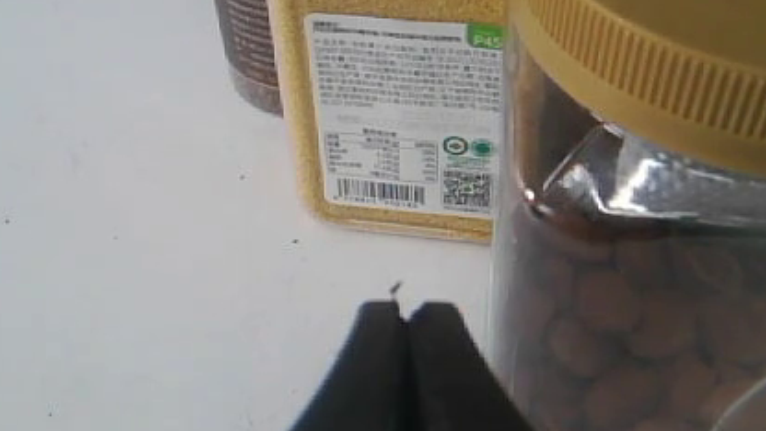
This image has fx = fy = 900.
Assuming x increases rightward, does the jar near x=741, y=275 have a larger x-coordinate than the image's centre pixel? yes
If you stood in front of the camera, facing it, which way, left or right, would you turn your head to look straight at the jar? left
